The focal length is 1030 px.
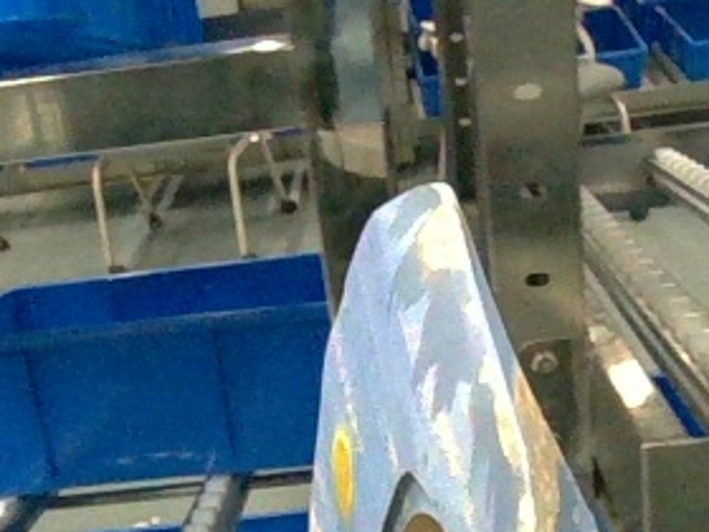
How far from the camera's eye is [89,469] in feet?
3.525

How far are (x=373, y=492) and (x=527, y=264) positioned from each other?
433 millimetres

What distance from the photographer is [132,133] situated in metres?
0.497

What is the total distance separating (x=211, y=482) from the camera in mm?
1047

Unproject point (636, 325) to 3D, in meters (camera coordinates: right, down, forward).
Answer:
(0.208, 0.044, 0.746)

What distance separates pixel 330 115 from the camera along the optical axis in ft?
1.623

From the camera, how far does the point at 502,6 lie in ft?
1.677

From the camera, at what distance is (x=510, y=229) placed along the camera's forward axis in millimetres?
551

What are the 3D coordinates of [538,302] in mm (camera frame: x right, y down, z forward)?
(102, 21, 566)

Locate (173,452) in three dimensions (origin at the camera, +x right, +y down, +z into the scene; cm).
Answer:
(-19.1, 19.6, 106.5)

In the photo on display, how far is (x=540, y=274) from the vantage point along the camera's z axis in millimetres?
564

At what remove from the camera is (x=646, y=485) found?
448 millimetres

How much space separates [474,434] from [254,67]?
1.351 ft

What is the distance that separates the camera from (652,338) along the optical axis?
694mm

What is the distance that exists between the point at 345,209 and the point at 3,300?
0.906m
